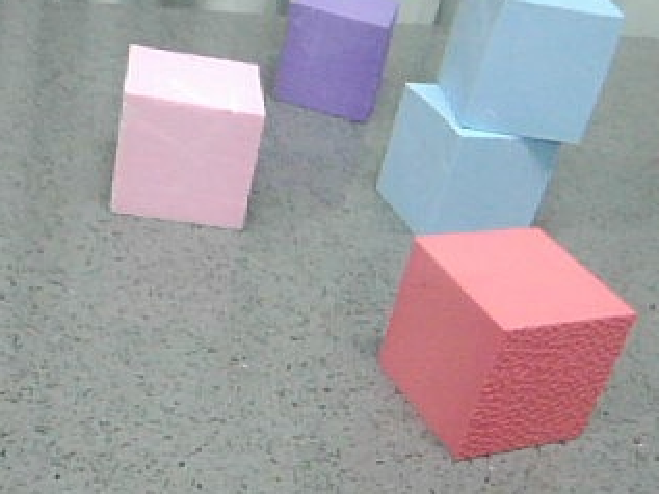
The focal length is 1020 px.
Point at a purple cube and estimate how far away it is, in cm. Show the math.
Pixel: (337, 40)
Edge pixels: (285, 36), (384, 61)
Size in pixels = sqrt((384 - 285)**2 + (61 - 36)**2) = 102 px
Real size ~ 6.0 cm
Depth = focal length * real size / size in pixels = 1020 * 6.0 / 102 = 60.0 cm
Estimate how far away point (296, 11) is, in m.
0.590
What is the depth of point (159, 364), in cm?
38.6
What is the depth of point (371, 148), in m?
0.590
